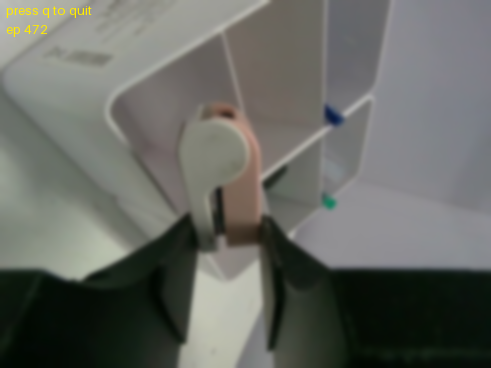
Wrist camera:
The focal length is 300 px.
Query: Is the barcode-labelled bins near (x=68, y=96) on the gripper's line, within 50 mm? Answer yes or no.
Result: no
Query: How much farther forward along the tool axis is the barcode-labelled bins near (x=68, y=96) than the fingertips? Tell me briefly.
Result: Around 13 mm to go.
